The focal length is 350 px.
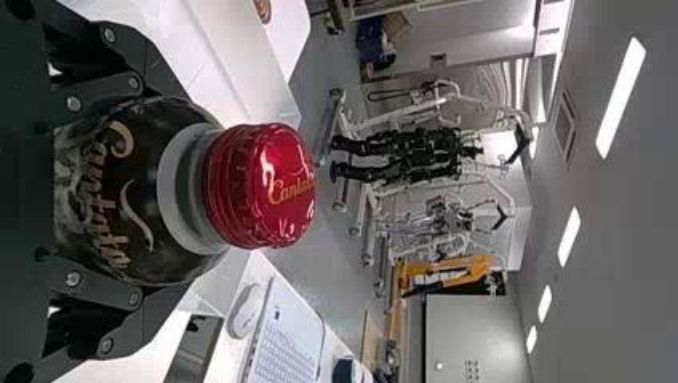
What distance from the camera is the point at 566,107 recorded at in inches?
172.93

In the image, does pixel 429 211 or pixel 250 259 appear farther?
pixel 429 211

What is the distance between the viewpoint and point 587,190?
13.391ft

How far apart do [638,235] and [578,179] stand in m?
1.33

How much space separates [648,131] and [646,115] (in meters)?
0.13

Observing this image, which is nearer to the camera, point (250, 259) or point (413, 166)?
point (250, 259)

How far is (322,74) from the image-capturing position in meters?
3.29

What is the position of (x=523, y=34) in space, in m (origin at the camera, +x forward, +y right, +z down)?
(4.630, 2.419, -2.102)

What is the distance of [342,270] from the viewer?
344.7cm

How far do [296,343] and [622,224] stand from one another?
3.80 metres

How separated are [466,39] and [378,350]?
4432 millimetres

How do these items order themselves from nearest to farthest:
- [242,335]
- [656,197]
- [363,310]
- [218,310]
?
[218,310] → [242,335] → [656,197] → [363,310]

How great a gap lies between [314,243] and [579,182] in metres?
3.49

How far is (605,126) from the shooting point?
11.322 feet

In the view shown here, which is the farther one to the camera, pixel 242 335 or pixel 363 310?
pixel 363 310

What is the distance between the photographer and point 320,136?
3076 millimetres

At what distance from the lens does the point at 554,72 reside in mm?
4523

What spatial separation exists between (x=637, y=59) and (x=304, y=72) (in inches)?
108.57

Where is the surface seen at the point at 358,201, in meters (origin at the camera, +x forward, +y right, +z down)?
(3.958, 0.173, 0.134)

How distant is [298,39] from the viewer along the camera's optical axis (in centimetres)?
78.9

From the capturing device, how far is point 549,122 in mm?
5063

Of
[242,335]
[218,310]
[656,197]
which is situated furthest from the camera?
[656,197]

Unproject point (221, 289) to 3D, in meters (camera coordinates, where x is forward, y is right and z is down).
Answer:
(0.359, -0.127, 0.104)
